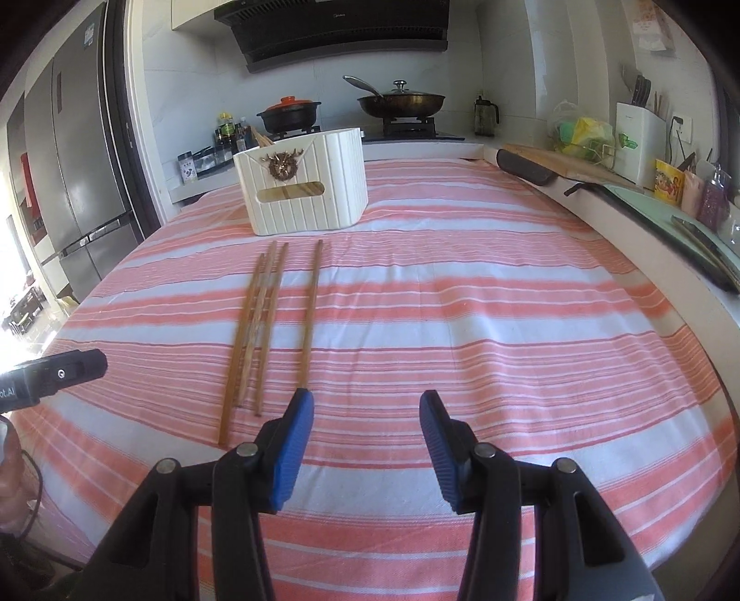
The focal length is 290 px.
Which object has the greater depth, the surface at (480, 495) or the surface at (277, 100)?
surface at (277, 100)
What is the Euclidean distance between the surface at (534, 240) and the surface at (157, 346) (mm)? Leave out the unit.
424
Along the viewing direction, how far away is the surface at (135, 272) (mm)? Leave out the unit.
363
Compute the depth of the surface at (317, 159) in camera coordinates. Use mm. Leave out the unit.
293
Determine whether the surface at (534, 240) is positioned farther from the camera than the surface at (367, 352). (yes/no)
Yes
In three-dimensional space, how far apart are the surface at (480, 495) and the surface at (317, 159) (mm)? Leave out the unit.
342
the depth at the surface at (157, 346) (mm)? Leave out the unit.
214
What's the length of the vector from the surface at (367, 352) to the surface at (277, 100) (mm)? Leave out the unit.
1391
